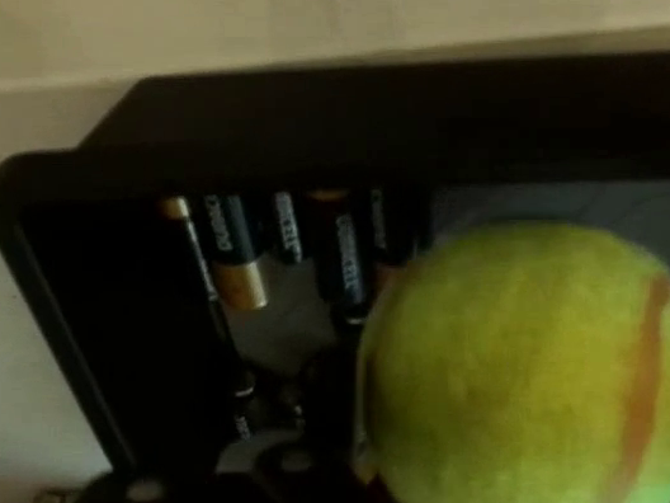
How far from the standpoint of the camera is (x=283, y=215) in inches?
7.22

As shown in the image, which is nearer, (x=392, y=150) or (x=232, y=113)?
(x=392, y=150)

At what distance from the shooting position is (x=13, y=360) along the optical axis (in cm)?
26.7

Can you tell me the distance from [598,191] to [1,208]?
0.364 feet

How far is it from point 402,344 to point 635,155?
48 millimetres

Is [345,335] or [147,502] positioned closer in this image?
[147,502]

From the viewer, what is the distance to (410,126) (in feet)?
0.510

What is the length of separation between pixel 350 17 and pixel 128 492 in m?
0.114

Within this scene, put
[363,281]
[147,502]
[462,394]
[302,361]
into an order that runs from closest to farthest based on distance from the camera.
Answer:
[147,502] < [462,394] < [363,281] < [302,361]

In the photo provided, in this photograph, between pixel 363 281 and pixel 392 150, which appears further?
pixel 363 281

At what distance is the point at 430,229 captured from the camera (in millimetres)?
185

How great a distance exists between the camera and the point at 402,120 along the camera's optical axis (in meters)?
0.158

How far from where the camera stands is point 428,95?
0.546 ft

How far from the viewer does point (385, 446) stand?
6.13 inches

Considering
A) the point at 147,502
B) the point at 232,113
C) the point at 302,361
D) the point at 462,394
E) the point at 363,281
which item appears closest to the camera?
the point at 147,502

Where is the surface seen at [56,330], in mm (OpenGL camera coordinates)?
(-52, -15, -177)

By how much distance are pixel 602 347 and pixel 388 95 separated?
59 mm

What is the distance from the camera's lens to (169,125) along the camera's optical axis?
16.8 centimetres

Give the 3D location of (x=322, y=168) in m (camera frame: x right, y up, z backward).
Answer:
(-0.002, 0.013, -0.146)

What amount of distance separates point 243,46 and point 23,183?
5.8cm

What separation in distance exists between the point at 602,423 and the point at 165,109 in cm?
9.6

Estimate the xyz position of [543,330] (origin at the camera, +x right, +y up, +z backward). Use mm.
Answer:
(34, -13, -147)

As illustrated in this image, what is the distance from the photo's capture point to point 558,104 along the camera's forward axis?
6.18 inches
